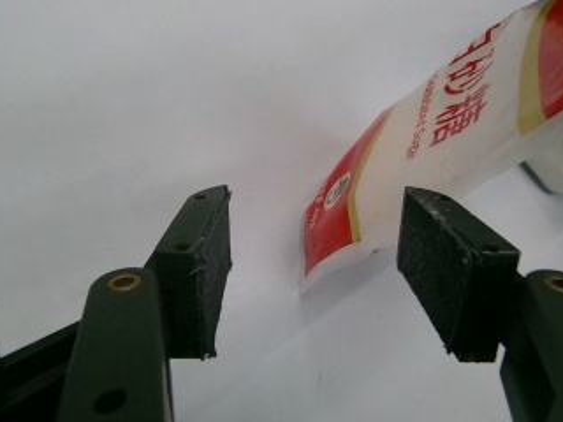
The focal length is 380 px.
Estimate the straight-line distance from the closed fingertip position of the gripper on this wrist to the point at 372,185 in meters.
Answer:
0.053

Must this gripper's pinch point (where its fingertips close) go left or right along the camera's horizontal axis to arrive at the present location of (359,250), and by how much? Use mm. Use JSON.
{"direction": "right", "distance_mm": 22}

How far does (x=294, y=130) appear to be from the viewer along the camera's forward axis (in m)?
0.247

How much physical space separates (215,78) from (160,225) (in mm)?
107

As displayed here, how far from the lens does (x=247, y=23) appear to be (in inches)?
10.74

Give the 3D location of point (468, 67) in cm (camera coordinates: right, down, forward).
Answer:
(7.4, -5.7, 15.1)

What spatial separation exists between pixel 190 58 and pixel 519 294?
0.227 metres

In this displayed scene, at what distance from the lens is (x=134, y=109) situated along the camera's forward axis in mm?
211

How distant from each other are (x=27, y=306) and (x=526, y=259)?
31.2 cm

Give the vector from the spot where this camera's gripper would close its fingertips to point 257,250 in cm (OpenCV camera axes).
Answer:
(-2.2, 1.9, 9.1)

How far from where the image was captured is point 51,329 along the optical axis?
15.6 centimetres

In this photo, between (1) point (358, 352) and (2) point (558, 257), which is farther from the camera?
(2) point (558, 257)

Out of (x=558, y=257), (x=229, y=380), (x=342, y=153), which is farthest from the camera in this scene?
(x=558, y=257)

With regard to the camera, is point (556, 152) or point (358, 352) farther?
point (556, 152)

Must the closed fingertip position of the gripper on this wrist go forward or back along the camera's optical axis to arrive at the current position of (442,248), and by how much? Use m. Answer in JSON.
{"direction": "back", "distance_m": 0.029}

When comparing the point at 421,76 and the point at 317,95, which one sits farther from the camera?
the point at 421,76

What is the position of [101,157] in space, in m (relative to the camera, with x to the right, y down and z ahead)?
(-0.092, -0.027, 0.193)

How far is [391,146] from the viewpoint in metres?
0.158

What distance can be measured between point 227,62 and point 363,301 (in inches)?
6.82

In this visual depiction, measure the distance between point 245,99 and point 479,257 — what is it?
19.8cm

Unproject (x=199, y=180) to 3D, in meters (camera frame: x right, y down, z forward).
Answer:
(-0.045, -0.017, 0.208)

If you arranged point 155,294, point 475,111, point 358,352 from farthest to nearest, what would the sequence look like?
1. point 358,352
2. point 475,111
3. point 155,294

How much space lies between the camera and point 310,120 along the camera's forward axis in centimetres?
25.6

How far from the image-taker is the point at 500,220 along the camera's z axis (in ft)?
0.943

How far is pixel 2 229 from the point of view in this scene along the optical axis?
6.50 inches

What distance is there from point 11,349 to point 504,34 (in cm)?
22.4

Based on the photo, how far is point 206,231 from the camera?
8.5 cm
